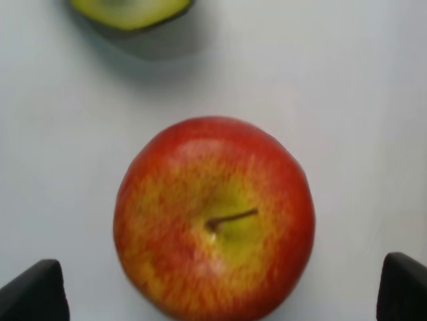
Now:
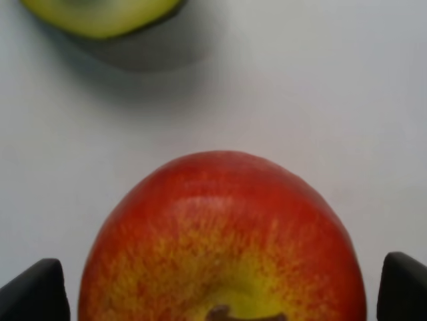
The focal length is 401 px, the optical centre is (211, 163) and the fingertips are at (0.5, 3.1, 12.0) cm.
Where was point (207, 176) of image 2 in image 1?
[207, 126]
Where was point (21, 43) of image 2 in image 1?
[59, 34]
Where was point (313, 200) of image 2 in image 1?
[279, 146]
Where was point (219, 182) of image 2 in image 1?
[215, 130]
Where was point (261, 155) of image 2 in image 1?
[244, 119]
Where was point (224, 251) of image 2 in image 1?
[218, 175]
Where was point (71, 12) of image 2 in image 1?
[106, 9]
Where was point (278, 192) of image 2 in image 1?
[256, 138]
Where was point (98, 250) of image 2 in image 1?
[130, 176]
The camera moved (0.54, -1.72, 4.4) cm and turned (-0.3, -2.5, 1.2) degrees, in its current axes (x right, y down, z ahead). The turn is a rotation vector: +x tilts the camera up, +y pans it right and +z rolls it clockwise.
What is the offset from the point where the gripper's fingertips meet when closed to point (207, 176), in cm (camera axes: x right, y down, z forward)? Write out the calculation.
In image 1: (207, 126)
Lens distortion: small
With the camera's turn undone = (207, 126) rotated by (0.3, 2.5, -1.2) degrees = (224, 124)
Disparity in y = 124 - 176 = -52 px
Pixels from centre = 124 - 163 = -39 px
Depth = (focal length · move down - pixels from centre · move ahead) / disparity = (401 · (-1.72) - (-39) · 4.4) / (-52) = (-689.72 - (-171.6)) / (-52) = -518.12 / (-52) = 10.0 cm
Right of the camera = (x - centre x) · depth / focal length = (207 - 211) · 10.0 / 401 = -0.1 cm
Down from the camera = (y - centre y) · depth / focal length = (176 - 163) · 10.0 / 401 = 0.3 cm
Offset = (right, down, depth) - fingertips = (-0.1, 0.3, 10.0) - (0.5, 3.1, 12.0) = (-0.6, -2.8, -2.0) cm
If I closed now, would that point be between the fingertips? no
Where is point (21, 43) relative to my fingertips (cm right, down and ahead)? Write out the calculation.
In image 1: (59, 34)
Lens distortion: small
With the camera's turn undone = (59, 34) rotated by (0.3, 2.5, -1.2) degrees = (76, 37)
Disparity in x = 76 - 21 = 55 px
Pixels from centre = 76 - 211 = -135 px
Depth = (focal length · move right - pixels from centre · move ahead) / disparity = (401 · 0.54 - (-135) · 4.4) / 55 = (216.54 - (-594)) / 55 = 810.54 / 55 = 14.7 cm
Right of the camera = (x - centre x) · depth / focal length = (21 - 211) · 14.7 / 401 = -7.0 cm
Down from the camera = (y - centre y) · depth / focal length = (43 - 163) · 14.7 / 401 = -4.4 cm
Offset = (right, down, depth) - fingertips = (-7.0, -4.4, 14.7) - (0.5, 3.1, 12.0) = (-7.5, -7.5, 2.7) cm
If I closed now, would that point be between the fingertips? no
